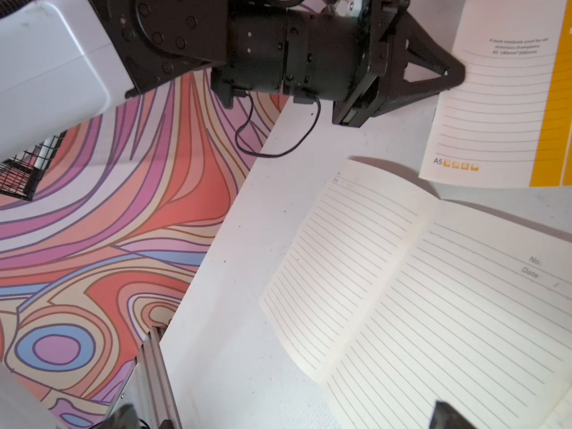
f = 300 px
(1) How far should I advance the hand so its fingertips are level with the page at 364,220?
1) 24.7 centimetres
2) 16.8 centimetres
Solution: 1
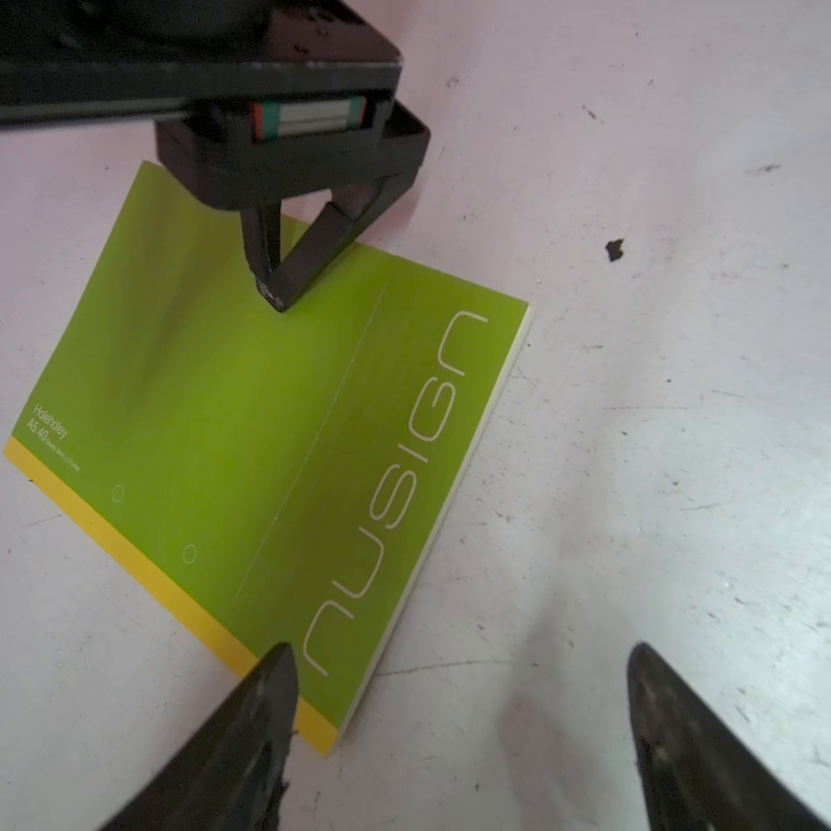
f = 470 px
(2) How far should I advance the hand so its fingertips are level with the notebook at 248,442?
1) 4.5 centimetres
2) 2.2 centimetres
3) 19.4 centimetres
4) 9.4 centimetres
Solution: 4
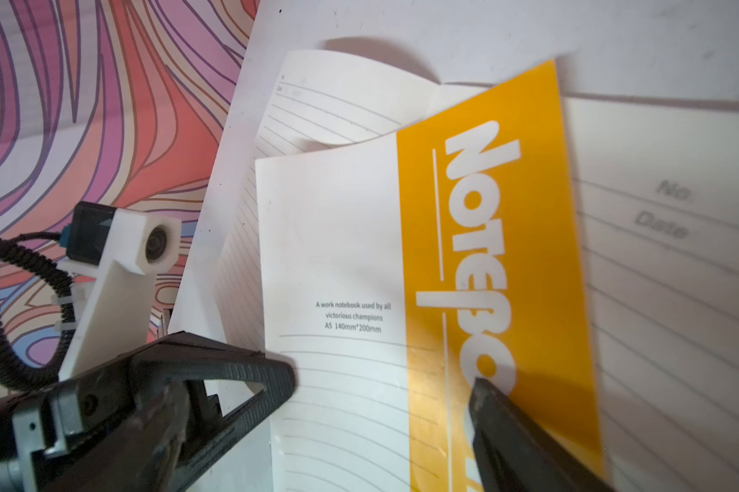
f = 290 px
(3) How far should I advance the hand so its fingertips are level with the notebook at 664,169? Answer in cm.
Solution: 1.4 centimetres
